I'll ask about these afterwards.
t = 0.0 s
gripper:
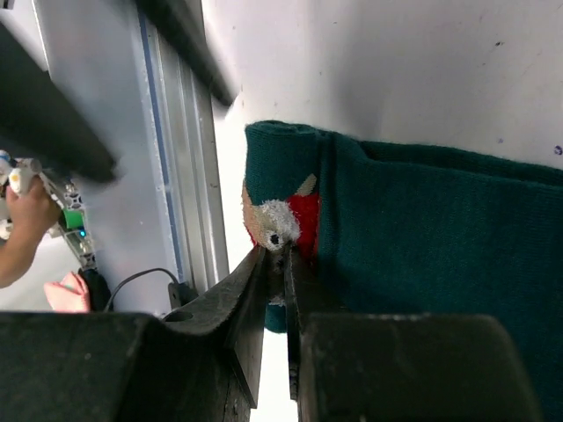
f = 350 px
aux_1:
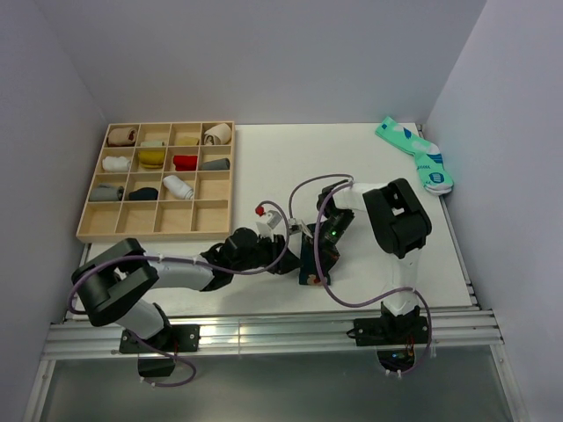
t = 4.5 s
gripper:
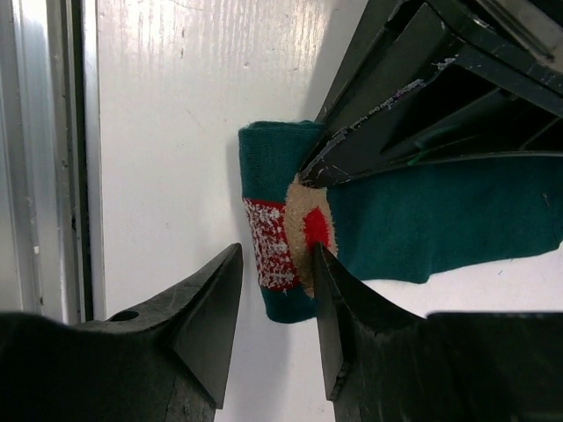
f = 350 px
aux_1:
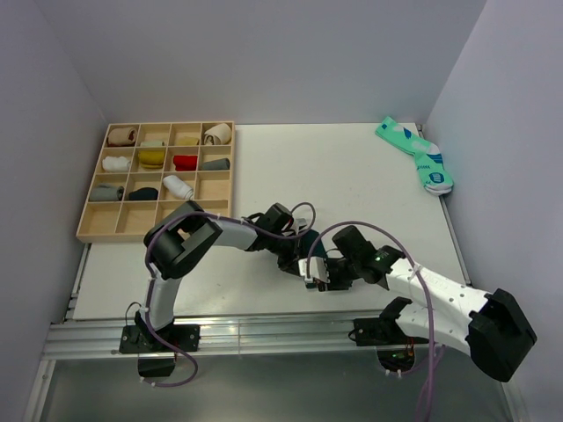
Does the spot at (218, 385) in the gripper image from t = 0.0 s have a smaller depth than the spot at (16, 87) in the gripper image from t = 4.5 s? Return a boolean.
True

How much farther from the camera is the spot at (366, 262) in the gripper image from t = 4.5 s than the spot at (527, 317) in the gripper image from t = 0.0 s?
8.5 cm.

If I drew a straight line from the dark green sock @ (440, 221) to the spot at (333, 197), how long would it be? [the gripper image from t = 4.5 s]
Approximately 6.1 cm.

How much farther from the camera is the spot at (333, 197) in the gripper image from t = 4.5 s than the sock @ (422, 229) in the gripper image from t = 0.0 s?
5.9 cm.

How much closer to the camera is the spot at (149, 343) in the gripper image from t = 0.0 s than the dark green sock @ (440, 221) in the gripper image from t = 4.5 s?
13.9 cm.

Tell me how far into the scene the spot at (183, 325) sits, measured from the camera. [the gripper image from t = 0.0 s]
Approximately 6.6 cm.

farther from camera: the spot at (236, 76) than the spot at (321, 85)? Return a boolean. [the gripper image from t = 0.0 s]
True

